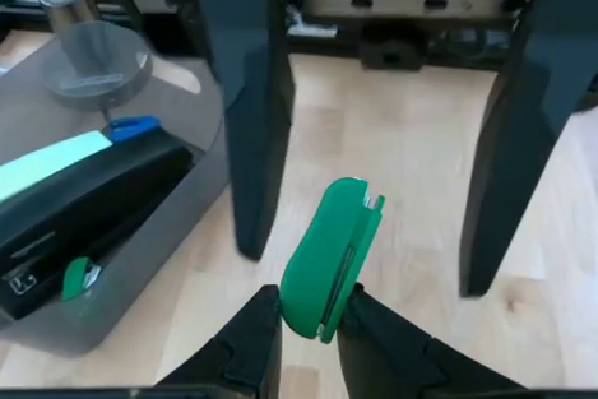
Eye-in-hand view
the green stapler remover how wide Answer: 1.5cm.
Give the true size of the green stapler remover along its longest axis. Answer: 3.8cm.
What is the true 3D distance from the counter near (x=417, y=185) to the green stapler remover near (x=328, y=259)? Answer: 23.3cm.
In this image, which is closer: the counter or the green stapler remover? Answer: The green stapler remover.
